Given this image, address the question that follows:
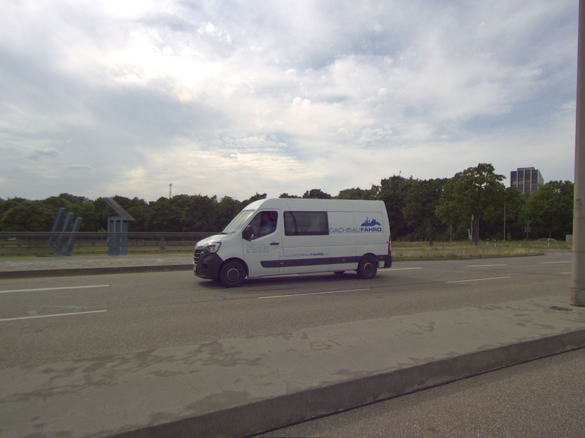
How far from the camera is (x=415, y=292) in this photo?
8.28 m

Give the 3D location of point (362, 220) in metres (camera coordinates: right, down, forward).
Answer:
(2.22, 0.04, 11.33)

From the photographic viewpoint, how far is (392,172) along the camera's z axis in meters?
68.3

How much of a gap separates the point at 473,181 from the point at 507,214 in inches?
1662

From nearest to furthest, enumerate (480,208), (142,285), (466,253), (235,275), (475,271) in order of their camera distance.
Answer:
(142,285), (235,275), (475,271), (466,253), (480,208)

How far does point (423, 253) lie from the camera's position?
20.5 meters

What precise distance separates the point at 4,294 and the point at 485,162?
50.9 m

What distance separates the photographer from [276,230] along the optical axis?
984 centimetres

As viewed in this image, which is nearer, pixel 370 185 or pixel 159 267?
pixel 159 267

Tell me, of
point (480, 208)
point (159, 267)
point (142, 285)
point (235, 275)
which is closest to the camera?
point (142, 285)

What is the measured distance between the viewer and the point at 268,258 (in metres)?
9.99

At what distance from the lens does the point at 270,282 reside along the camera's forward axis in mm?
9807

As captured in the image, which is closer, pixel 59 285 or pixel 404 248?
pixel 59 285

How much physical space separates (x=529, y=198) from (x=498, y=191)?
38482mm

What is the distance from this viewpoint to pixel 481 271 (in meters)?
12.8

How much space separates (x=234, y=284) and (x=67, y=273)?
253 inches

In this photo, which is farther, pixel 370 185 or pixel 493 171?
pixel 370 185

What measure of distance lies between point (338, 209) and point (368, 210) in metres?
1.10

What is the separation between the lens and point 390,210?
467 inches

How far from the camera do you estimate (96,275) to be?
11692 millimetres

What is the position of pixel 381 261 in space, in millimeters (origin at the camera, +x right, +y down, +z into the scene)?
(2855, 1316, 11551)

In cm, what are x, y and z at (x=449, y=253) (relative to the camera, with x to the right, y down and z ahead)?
(951, 202, 2164)

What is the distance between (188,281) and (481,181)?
45566 millimetres
